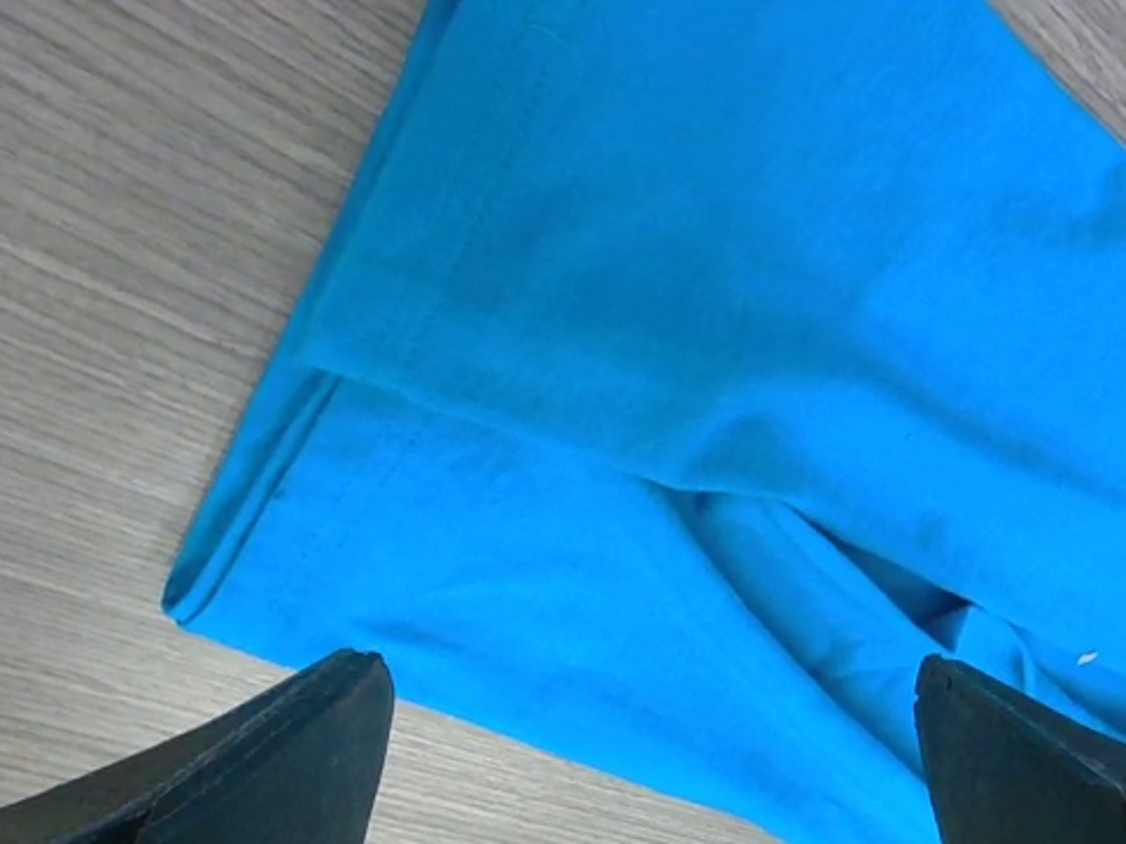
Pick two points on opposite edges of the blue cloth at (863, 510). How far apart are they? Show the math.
Actual size ≈ 20.8 cm
Opposite edges: (751, 819), (1029, 55)
Apparent size = √((1029 - 751)² + (819 - 55)²) = 813 px
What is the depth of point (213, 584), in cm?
18.8
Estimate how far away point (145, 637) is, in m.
0.20
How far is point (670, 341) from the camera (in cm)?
18.8
